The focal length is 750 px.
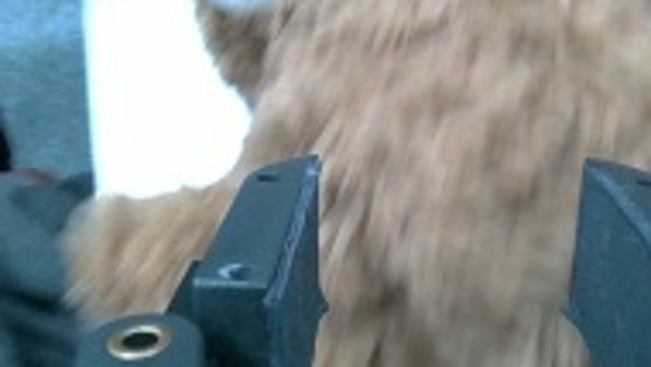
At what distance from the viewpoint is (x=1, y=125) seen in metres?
0.574

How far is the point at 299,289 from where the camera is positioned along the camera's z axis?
84mm

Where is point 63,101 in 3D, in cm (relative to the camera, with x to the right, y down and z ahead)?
(-46.3, -14.8, 135.6)

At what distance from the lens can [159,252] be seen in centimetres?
19.5

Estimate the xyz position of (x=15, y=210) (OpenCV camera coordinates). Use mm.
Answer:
(-156, 14, 389)

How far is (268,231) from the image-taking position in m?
0.084

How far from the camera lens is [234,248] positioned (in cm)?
8.0

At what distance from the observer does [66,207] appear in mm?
397

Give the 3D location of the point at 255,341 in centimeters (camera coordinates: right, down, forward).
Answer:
(-0.7, 1.5, 7.3)

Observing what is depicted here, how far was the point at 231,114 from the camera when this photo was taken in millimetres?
299

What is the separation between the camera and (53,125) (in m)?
1.319

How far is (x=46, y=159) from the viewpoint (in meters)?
1.271
